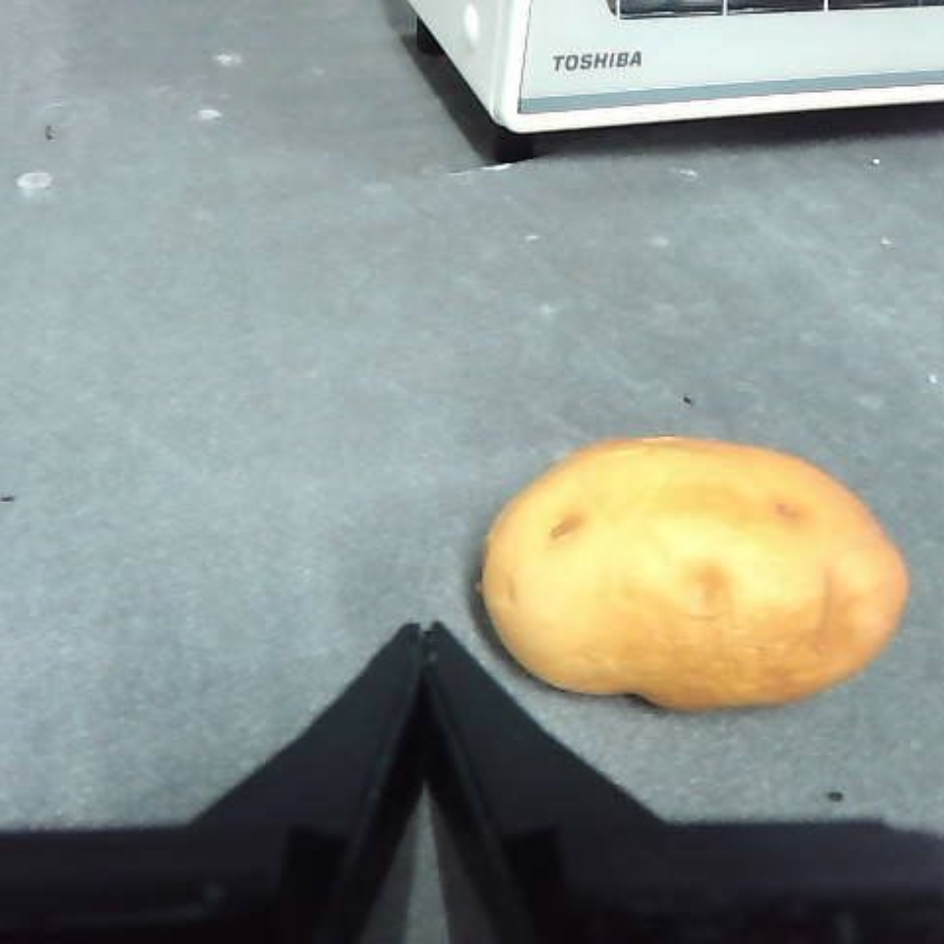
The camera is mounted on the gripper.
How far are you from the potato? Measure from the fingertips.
about 8.7 cm
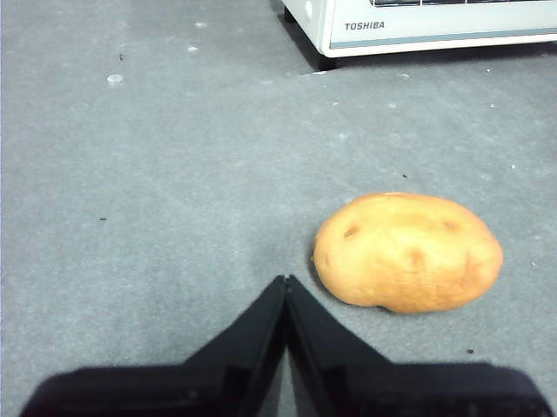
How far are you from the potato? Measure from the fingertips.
about 8.7 cm
